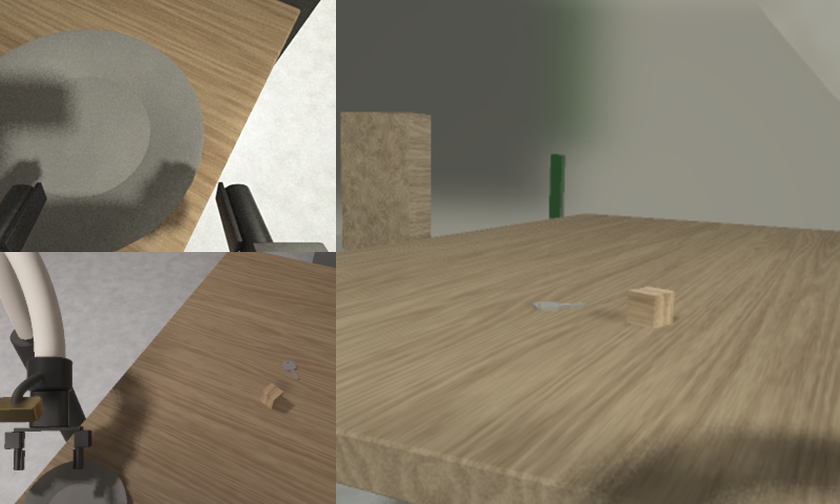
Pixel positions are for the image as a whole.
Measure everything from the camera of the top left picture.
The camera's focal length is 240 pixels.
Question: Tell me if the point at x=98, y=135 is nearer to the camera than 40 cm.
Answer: yes

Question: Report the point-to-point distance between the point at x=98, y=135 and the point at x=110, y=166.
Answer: 2.6 cm

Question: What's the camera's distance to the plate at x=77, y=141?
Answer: 16.8 cm

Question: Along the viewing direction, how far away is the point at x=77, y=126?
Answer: 17.4 cm

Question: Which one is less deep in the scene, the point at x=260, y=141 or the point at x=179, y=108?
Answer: the point at x=179, y=108

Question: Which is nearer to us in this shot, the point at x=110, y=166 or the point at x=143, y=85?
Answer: the point at x=110, y=166

